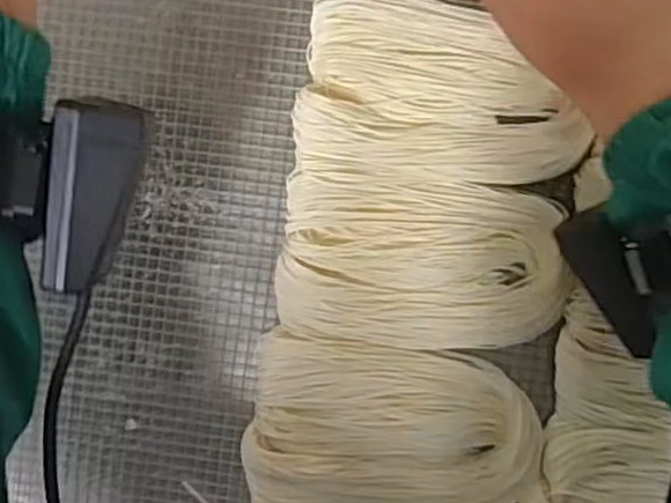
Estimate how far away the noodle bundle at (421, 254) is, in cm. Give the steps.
Edge pixels: (277, 261), (570, 286)
Real span ≈ 14.8 cm
Apparent span = √((570 − 277)² + (286 − 261)²) = 294 px
Focal length ≈ 800 px
Depth = focal length × real span / apparent span = 800 × 14.8 / 294 = 40.3 cm
